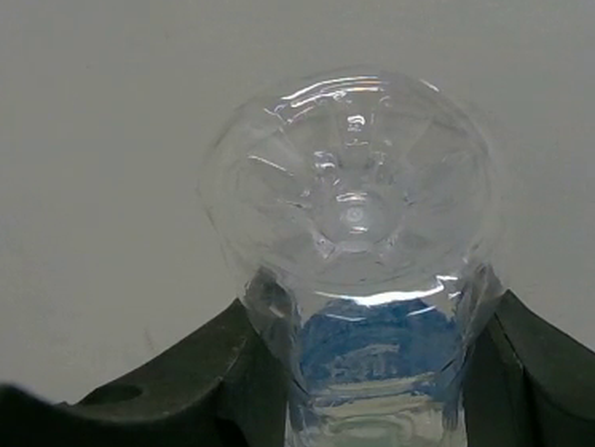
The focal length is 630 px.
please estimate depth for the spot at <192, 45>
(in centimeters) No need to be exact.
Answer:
The camera is 37 centimeters from the spot at <192, 45>.
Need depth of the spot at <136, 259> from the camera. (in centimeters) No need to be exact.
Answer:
It's about 49 centimeters away.
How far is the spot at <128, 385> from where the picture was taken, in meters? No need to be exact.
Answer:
That's 0.08 meters.
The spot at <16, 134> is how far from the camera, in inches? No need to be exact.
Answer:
That's 20 inches.
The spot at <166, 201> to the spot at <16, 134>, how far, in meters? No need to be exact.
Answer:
Roughly 0.14 meters.
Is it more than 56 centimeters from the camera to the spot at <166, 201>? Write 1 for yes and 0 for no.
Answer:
0
